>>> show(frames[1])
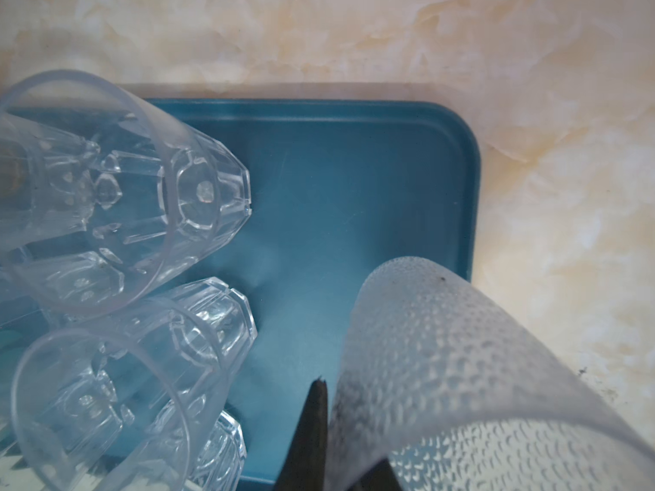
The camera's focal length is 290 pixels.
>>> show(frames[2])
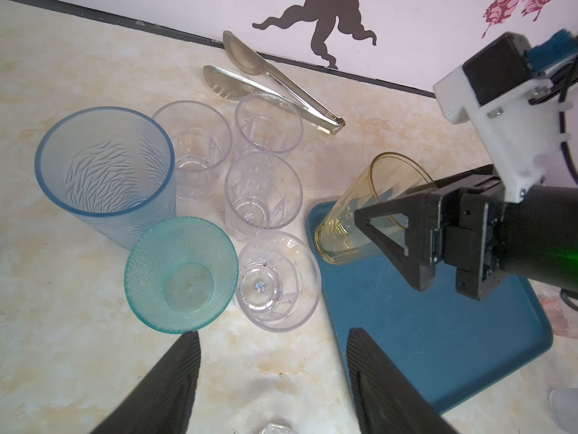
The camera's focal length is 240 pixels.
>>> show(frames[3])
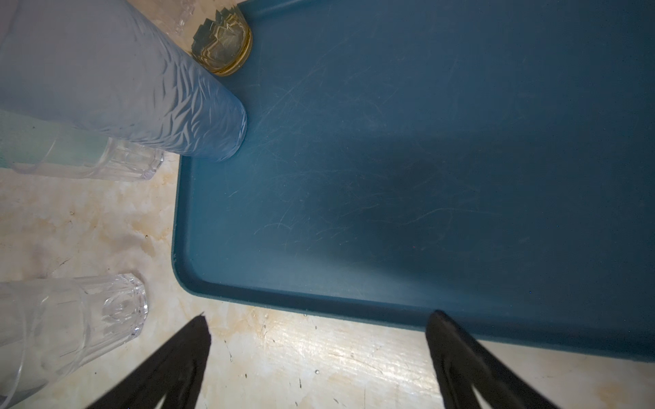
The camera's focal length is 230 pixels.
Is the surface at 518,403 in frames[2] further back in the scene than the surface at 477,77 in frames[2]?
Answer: Yes
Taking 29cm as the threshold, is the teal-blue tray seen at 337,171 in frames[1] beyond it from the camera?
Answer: No
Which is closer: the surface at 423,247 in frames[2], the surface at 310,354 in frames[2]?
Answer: The surface at 423,247 in frames[2].
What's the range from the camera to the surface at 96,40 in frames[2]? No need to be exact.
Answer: It's roughly 33cm from the lens.
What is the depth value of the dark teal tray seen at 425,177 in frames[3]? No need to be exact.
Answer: The depth is 16cm.
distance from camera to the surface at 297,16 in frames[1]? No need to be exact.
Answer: Roughly 17cm.
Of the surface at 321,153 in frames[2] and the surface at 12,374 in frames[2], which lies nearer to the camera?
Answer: The surface at 12,374 in frames[2] is the nearer one.
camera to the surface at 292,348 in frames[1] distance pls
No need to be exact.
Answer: 21cm or so.
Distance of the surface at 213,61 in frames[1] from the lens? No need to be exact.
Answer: It's 18cm away.
